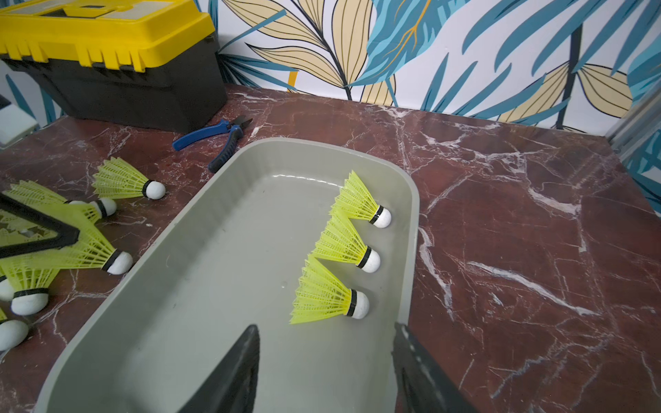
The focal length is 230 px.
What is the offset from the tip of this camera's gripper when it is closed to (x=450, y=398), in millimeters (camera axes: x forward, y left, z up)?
(-35, -32, 4)

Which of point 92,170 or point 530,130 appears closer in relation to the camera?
point 92,170

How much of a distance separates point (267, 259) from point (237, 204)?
0.096m

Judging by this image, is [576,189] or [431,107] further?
[431,107]

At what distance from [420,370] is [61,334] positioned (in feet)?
1.237

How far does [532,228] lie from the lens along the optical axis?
0.318 metres

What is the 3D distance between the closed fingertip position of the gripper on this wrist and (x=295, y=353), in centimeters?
16.8

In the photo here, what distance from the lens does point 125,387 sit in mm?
218

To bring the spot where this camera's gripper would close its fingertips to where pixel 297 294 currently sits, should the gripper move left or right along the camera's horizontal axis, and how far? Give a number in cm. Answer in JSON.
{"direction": "left", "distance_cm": 3.0}

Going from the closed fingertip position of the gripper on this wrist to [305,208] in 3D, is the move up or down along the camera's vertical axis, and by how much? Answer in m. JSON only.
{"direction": "up", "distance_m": 0.044}

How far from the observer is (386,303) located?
252 mm

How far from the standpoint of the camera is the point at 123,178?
34.1 centimetres

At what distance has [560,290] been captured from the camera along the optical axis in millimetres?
266

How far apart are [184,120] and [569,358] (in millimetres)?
621

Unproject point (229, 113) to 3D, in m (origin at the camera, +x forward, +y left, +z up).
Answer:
(0.516, 0.212, 0.188)

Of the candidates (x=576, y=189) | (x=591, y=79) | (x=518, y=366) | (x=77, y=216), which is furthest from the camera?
(x=591, y=79)

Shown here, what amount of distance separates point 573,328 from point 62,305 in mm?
570

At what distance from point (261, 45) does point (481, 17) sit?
1.465ft

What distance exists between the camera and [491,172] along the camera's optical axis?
383 mm

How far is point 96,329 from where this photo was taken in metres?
0.202

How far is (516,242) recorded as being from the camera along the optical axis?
0.305 m

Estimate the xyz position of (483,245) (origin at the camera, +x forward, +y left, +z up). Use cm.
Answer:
(30.3, -20.7, -5.1)

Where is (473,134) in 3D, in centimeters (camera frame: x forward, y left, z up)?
(44.5, -28.6, 12.4)

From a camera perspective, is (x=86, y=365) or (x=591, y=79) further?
(x=591, y=79)

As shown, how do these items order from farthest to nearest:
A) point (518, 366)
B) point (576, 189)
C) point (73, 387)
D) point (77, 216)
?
1. point (576, 189)
2. point (77, 216)
3. point (518, 366)
4. point (73, 387)

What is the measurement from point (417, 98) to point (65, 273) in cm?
65.9

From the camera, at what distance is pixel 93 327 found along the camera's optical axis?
0.200 meters
